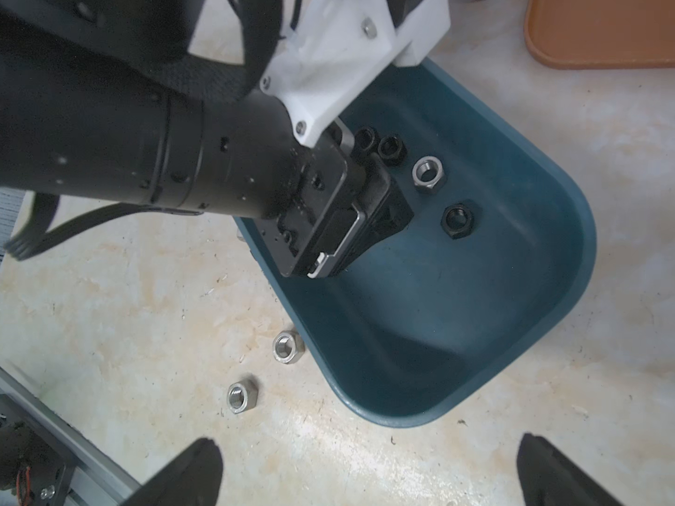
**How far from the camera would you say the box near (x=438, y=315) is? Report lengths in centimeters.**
22

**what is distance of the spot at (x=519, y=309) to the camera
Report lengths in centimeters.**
19

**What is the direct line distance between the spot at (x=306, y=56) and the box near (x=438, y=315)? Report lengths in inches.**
7

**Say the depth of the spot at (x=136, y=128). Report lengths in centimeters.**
10

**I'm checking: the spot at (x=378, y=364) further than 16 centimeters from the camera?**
Yep.

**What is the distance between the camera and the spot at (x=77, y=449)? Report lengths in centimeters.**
38

